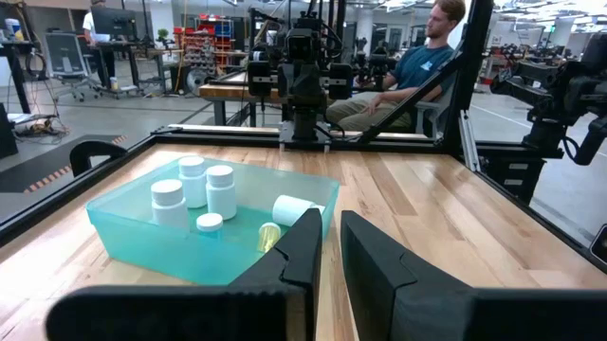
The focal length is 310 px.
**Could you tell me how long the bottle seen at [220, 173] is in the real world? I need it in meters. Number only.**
0.078

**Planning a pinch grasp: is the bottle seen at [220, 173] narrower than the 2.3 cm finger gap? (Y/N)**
N

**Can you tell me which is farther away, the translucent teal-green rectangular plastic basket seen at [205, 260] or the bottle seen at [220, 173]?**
bottle

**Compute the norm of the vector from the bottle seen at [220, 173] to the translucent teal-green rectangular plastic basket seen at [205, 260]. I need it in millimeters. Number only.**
145

